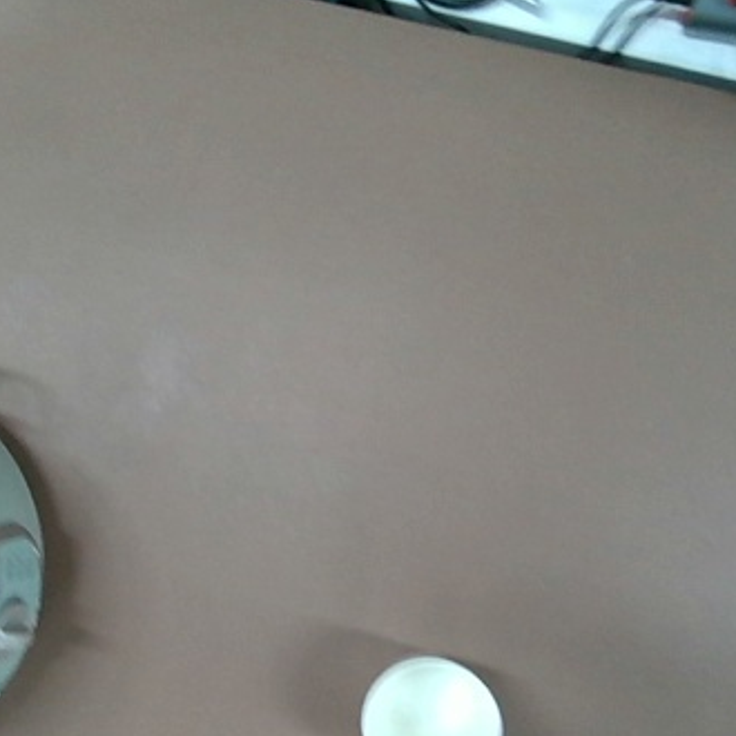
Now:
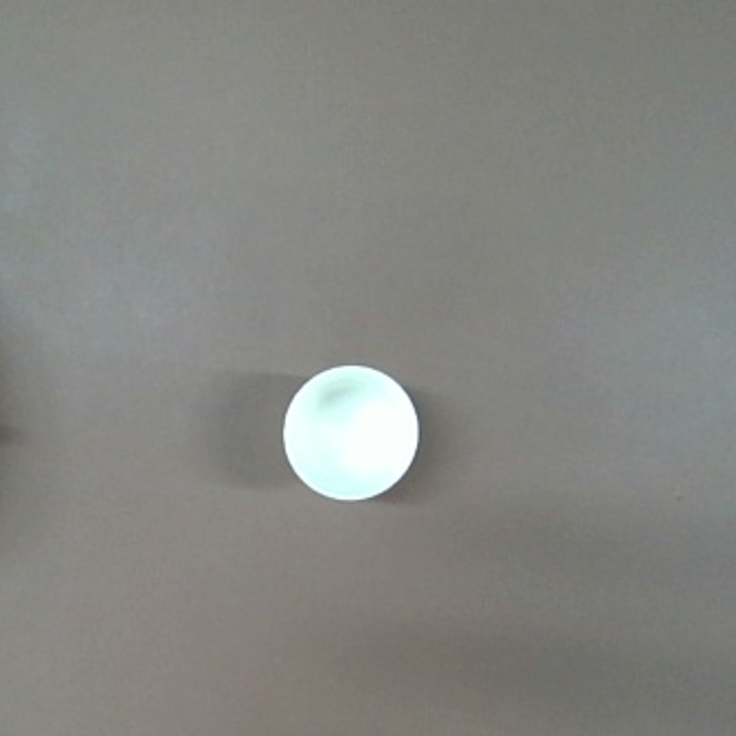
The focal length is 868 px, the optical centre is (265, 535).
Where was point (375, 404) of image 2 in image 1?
[460, 704]
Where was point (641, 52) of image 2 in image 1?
out of view
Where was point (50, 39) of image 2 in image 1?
[203, 285]
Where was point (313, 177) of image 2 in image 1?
[431, 451]
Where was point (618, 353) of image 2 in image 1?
[714, 672]
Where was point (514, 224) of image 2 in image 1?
[624, 528]
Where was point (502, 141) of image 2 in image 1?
[623, 448]
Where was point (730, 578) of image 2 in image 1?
out of view
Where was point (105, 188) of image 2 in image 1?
[230, 427]
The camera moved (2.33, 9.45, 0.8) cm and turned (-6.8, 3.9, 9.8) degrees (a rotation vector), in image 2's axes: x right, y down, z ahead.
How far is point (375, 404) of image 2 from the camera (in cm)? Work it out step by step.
Same point in image 1: (460, 704)
Lens distortion: small
With the camera's turn undone = (460, 704) rotated by (6.8, -3.9, -9.8) degrees = (413, 568)
Shift in y = 568 - 404 = 164 px
Pixels from centre = 568 - 535 = 33 px
Depth = (focal length * move down - pixels from centre * move ahead) / shift = (868 * 9.45 - 33 * 0.8) / 164 = (8202.6 - 26.4) / 164 = 8176.2 / 164 = 49.9 cm
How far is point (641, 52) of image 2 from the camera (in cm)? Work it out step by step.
Same point in image 1: out of view, so can't triangulate
Estimated depth: about 53.2 cm
